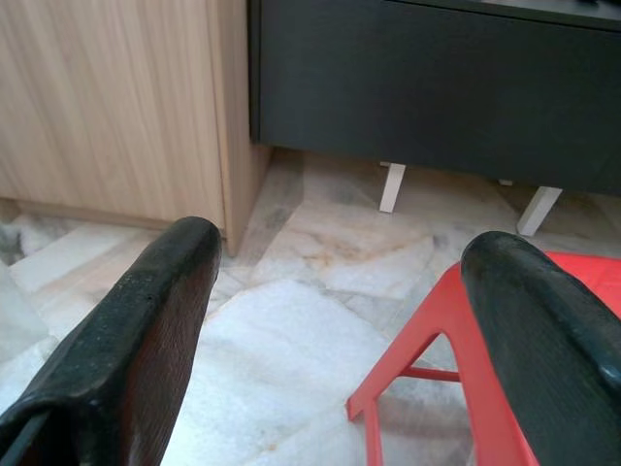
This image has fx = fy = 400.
- Give me the difference in range between pixel (339, 143) and pixel (403, 439), the first being farther.
- 8.3 inches behind.
- quick q: pixel (103, 119) under 40 inches from the cam? Write 1 for yes and 0 for no.
- 1
- Distance, pixel (305, 373) to pixel (265, 69)?
- I'd say 23.7 inches.
- Is pixel (545, 428) farther from the camera than pixel (265, 69), or is it the other way around?
- Pixel (265, 69), I'd say.
